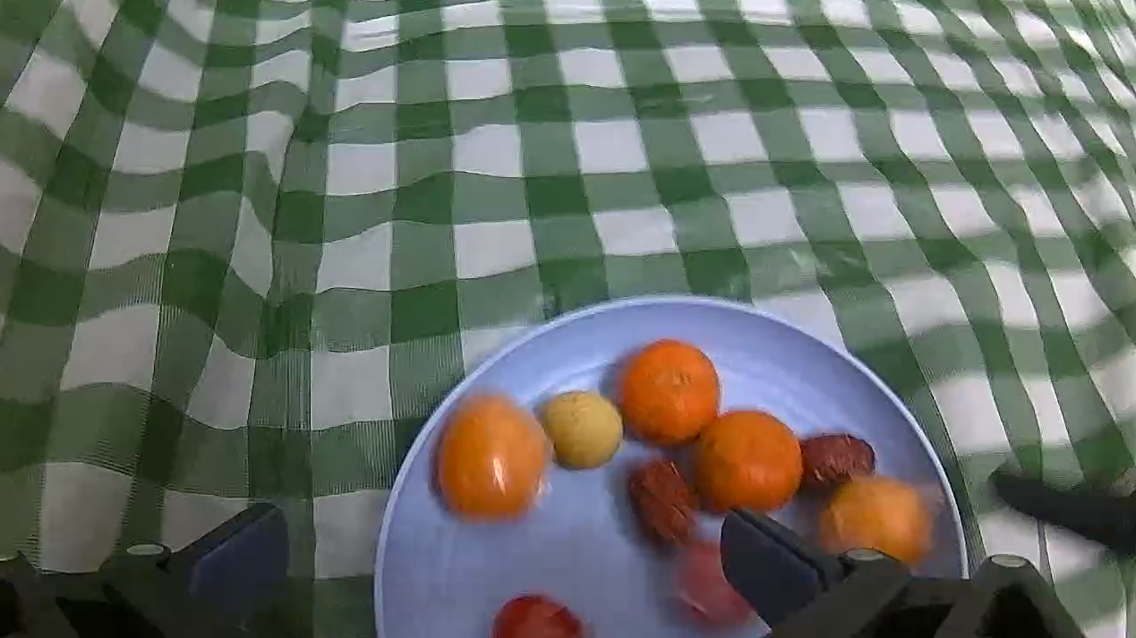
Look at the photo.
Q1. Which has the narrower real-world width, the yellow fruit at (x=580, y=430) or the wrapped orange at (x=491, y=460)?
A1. the yellow fruit

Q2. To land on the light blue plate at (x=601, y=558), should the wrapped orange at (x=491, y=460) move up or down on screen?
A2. down

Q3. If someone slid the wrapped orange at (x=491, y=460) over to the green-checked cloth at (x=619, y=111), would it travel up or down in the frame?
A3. up

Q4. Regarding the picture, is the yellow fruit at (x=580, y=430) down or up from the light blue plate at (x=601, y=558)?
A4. up

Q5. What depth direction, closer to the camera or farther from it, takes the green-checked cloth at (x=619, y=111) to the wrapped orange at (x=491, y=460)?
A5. closer

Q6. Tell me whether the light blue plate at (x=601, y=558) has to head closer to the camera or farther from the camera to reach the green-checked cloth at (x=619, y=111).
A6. farther

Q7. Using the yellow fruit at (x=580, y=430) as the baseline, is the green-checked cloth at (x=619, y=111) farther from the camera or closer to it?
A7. farther

